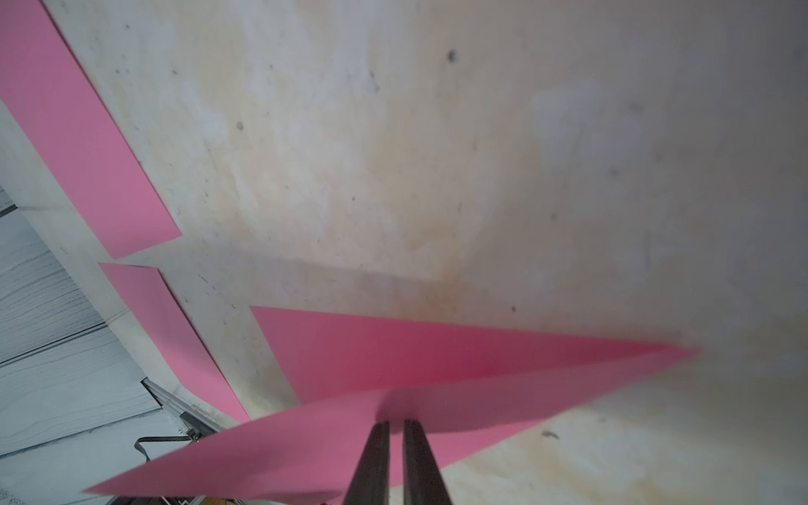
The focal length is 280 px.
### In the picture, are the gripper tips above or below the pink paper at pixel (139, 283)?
Below

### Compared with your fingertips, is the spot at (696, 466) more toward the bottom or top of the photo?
Bottom

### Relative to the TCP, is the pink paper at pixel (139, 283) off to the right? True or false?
False

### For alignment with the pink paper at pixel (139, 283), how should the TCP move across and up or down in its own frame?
Left: 0.251 m, then down: 0.047 m

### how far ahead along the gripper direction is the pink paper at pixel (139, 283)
Around 0.171 m

